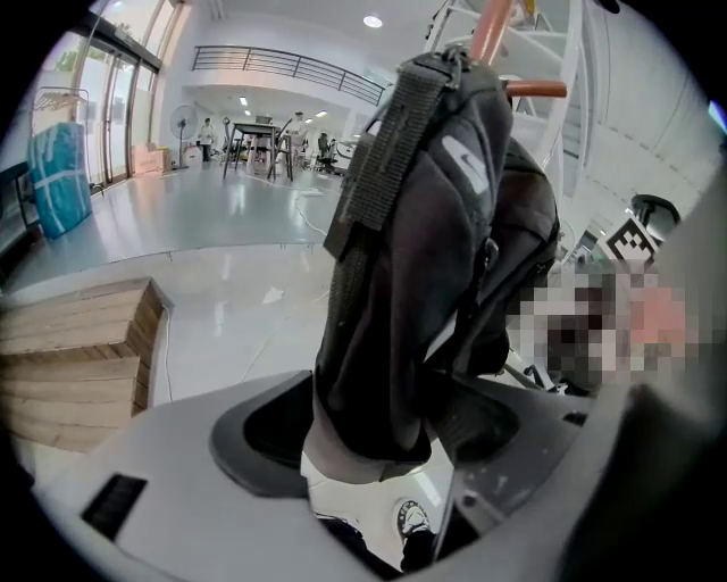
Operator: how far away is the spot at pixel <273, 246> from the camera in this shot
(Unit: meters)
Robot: about 0.729 meters
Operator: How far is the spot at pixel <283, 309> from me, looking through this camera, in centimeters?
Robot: about 77.7 centimeters
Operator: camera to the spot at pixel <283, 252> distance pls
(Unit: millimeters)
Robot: about 763 millimeters
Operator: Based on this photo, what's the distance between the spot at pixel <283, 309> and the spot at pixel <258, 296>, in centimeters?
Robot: about 15.0 centimeters
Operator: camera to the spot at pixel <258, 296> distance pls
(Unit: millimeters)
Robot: about 767 millimeters
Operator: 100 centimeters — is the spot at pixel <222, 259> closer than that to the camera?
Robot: yep
